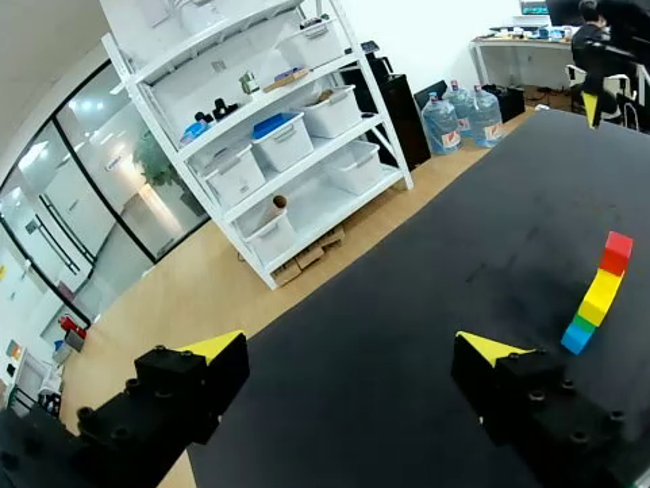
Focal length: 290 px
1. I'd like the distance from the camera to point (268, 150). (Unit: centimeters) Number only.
136.2
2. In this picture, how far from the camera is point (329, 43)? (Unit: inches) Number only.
47.2
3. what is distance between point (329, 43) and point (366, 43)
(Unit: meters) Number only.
0.583
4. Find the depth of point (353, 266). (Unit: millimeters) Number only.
492
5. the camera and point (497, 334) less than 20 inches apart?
Yes.
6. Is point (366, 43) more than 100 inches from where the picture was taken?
No.
